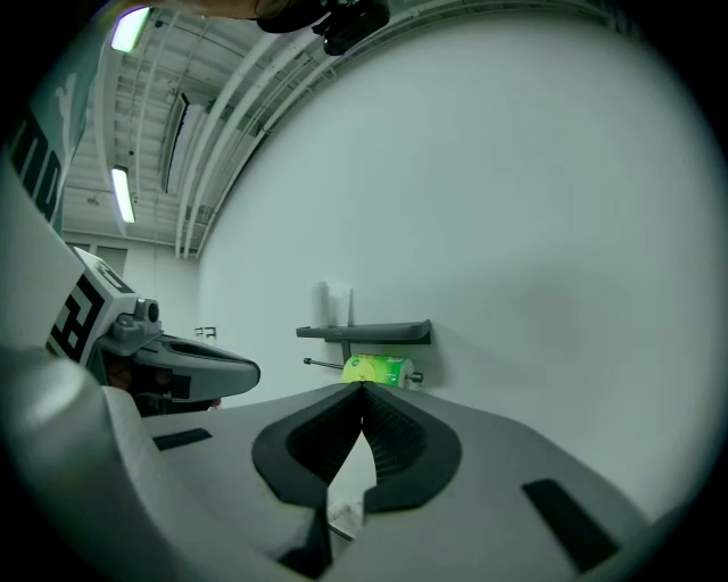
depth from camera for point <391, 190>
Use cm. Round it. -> 37 centimeters
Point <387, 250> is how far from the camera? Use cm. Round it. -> 37 centimeters
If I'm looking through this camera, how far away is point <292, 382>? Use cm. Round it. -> 54 centimeters
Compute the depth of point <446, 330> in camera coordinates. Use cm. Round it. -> 29 centimeters
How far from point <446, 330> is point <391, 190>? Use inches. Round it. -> 13 inches
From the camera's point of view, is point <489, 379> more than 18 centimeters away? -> yes
